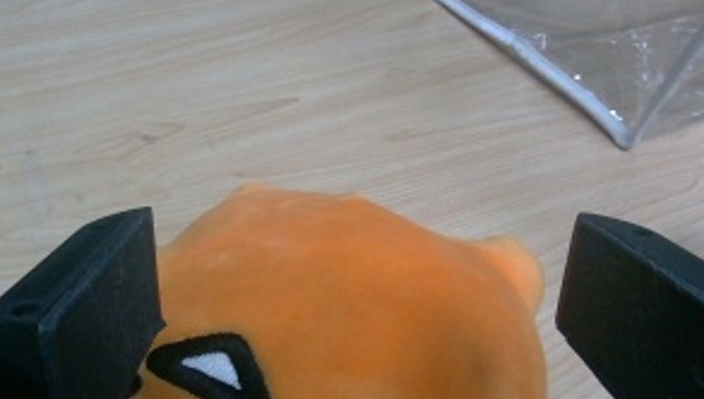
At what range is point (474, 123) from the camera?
0.326 metres

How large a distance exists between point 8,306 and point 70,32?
35.3 centimetres

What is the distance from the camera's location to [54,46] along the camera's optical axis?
1.110 feet

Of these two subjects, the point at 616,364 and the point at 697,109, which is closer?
the point at 616,364

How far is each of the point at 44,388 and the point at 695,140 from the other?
37.5 centimetres

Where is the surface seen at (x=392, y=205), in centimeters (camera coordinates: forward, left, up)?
(27.2, -2.1, -0.3)

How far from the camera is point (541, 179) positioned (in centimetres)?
29.8

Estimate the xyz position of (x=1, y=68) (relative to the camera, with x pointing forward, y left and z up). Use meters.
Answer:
(0.318, 0.224, 0.084)

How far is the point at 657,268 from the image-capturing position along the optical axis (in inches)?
3.16

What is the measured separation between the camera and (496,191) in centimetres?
28.7

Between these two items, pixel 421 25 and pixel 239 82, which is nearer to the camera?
pixel 239 82

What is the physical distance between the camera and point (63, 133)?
28.4 centimetres

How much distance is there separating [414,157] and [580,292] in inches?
8.09

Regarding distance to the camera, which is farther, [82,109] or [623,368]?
[82,109]

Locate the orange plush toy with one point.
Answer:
(332,344)

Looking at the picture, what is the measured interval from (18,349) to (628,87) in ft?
1.295

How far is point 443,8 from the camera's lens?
42.2 cm

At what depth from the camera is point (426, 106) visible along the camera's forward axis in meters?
0.333
